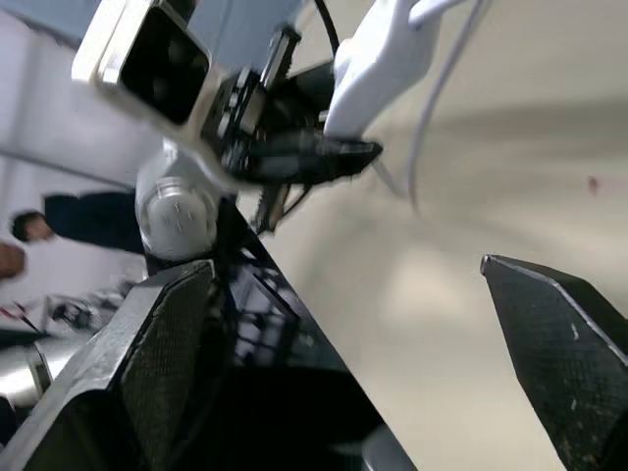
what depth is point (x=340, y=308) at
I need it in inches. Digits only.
12.4

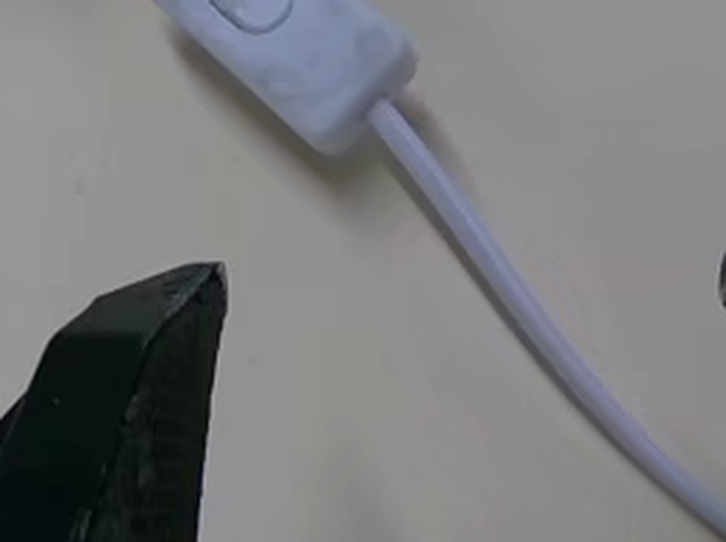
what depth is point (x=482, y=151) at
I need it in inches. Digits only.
8.4

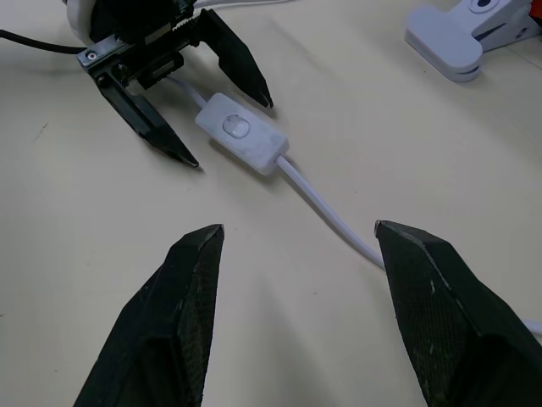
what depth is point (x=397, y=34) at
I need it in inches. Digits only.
11.1

